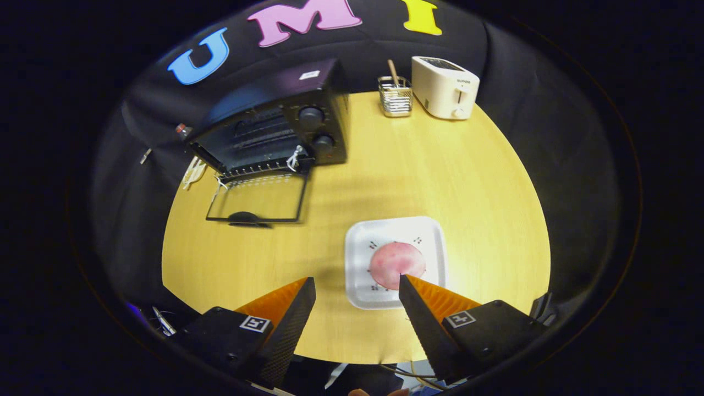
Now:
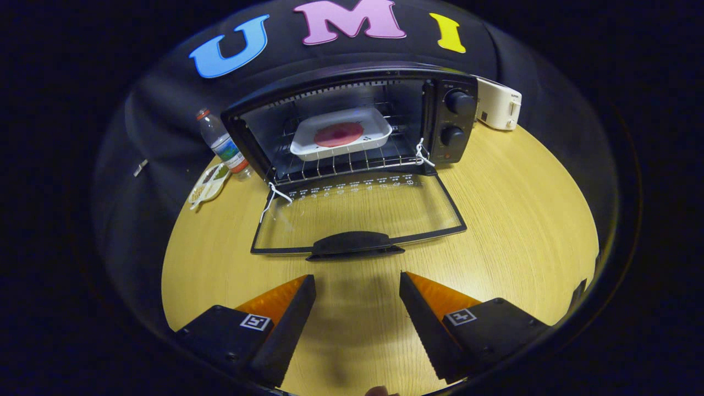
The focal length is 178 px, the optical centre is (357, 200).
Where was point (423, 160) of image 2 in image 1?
[298, 163]
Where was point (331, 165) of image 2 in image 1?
[250, 166]
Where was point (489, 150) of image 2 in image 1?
[408, 142]
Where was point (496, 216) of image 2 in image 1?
[357, 213]
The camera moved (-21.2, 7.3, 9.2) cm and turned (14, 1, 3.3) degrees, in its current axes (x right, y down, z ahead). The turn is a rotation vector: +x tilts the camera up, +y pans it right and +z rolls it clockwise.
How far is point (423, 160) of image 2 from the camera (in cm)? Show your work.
Match in image 1: (298, 163)
Lens distortion: too large to triangulate
Depth by eye ≈ 22.9 cm
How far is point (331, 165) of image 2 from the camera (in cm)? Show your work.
Match in image 1: (250, 166)
Lens distortion: too large to triangulate
Depth by eye ≈ 26.1 cm
